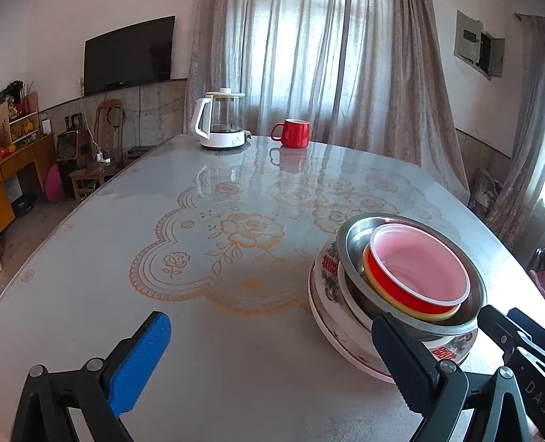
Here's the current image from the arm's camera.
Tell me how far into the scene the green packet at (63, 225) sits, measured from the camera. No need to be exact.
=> Green packet not found
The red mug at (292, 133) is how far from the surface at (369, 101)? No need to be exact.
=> ~125 centimetres
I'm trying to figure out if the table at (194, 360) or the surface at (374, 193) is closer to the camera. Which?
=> The table at (194, 360)
